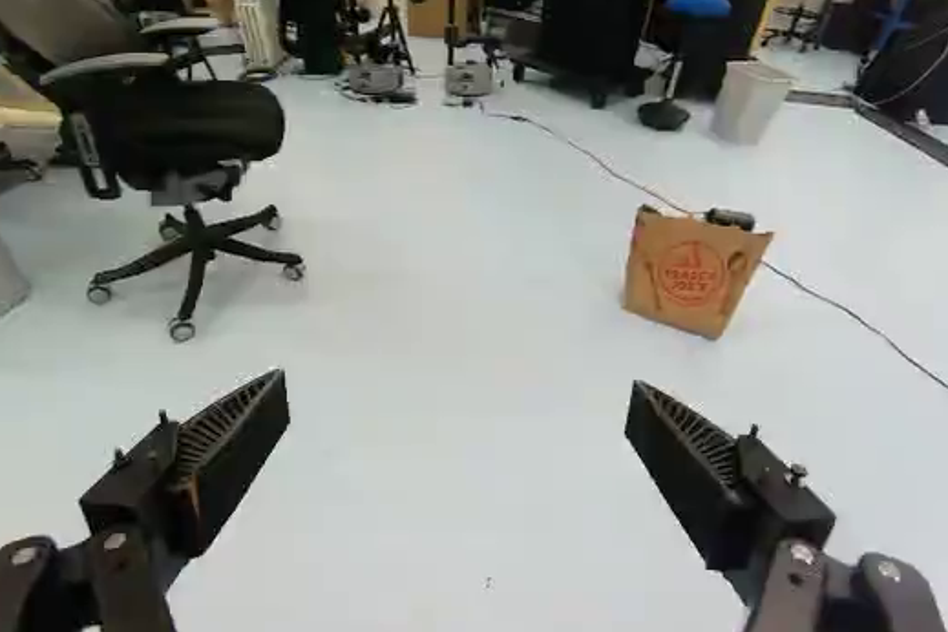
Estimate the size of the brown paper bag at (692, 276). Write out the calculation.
Actual size: about 33.9 cm
Opposite edges: (682, 329), (704, 222)
Apparent size = sqrt((704 - 682)^2 + (329 - 222)^2) = 109 px
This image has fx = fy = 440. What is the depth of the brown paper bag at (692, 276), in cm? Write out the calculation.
Distance from the camera = focal length * actual size / apparent size = 440 * 33.9 / 109 = 136.8 cm
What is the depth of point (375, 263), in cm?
159.9
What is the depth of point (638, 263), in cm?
137.9
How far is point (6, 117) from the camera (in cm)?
229.5
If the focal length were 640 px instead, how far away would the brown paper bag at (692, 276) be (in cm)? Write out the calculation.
Distance from the camera = focal length * actual size / apparent size = 640 * 33.9 / 109 = 199.0 cm
